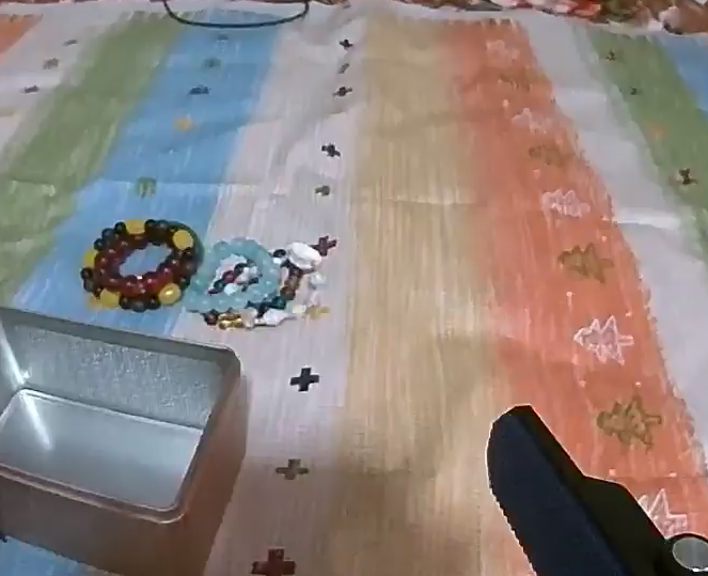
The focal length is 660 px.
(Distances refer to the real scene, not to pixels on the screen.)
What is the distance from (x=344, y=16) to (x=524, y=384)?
0.542 m

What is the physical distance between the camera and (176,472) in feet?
1.018

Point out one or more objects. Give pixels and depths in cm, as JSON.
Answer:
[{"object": "tin", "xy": [96, 453], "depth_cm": 31.6}]

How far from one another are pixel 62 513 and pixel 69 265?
231 mm

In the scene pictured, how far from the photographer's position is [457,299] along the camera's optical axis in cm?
41.7

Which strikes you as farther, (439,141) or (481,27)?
(481,27)

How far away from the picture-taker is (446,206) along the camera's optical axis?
0.486m

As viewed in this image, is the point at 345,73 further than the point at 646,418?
Yes

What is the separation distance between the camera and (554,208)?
491 millimetres

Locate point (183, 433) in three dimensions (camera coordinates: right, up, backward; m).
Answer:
(-0.087, -0.077, -0.329)

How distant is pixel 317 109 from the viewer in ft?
1.941

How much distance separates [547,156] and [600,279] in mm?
153

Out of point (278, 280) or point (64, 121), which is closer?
point (278, 280)

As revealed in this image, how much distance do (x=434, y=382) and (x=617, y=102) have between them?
0.436m

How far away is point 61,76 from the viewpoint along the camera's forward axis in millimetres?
638

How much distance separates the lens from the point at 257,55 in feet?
2.209

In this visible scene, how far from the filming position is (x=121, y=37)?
70.8cm

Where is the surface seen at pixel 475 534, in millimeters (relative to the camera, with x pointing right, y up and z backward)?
(61, -117, -297)
